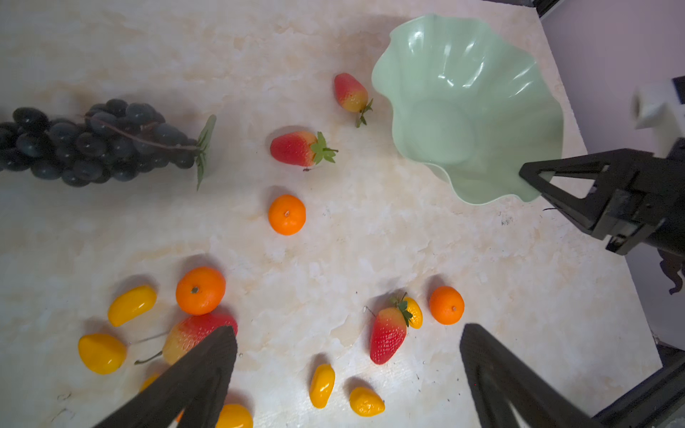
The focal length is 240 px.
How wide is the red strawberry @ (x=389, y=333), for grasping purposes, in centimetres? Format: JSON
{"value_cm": 3.9}
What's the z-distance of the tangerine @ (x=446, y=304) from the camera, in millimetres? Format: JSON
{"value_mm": 298}
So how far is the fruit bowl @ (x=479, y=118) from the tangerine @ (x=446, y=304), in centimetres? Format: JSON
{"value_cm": 24.1}
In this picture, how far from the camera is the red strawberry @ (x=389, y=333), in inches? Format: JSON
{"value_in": 10.6}
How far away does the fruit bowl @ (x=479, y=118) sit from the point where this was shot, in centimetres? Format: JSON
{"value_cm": 33.7}
